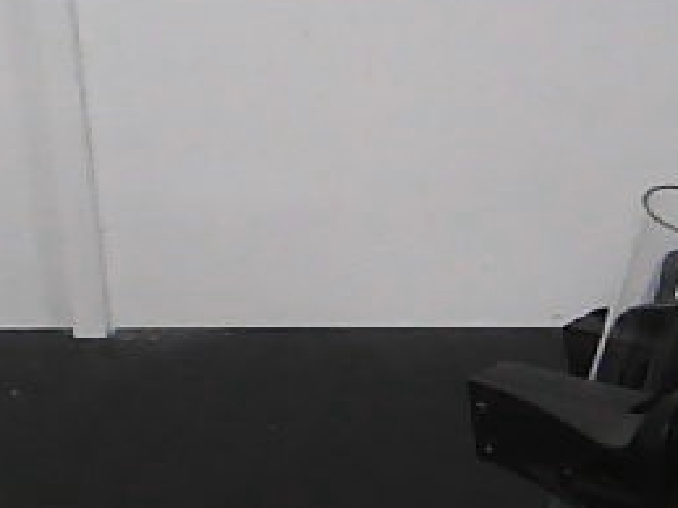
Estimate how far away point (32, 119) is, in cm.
93.3
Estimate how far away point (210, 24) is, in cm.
90.3
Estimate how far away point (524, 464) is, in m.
0.29
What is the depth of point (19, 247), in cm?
98.1
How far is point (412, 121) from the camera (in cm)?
93.8
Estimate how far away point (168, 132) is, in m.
0.94
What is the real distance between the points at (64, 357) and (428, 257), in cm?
28.6
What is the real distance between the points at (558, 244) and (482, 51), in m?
0.17
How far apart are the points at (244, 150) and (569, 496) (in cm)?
69.7
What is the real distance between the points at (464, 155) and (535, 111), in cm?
6.1
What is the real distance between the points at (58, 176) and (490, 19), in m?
0.34
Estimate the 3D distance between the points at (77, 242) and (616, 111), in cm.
41.0
